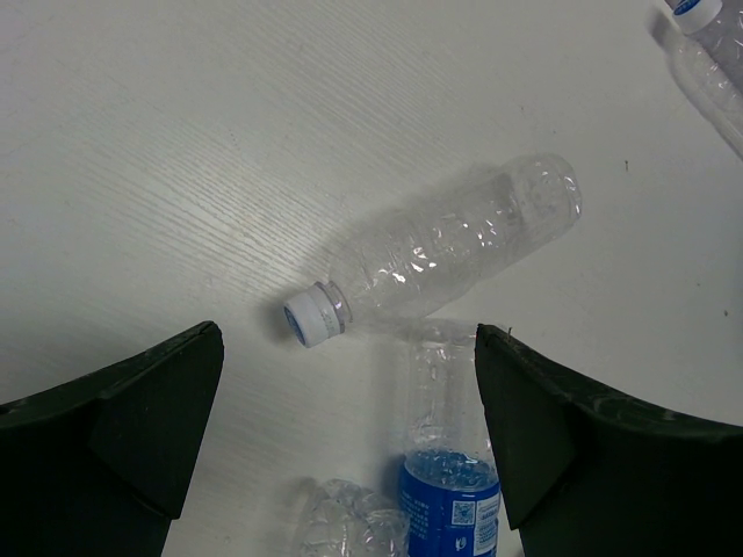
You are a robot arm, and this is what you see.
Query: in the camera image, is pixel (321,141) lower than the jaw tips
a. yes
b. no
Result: b
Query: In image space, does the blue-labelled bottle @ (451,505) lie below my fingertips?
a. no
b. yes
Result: b
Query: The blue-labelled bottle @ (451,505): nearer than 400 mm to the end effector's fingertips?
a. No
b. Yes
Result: b
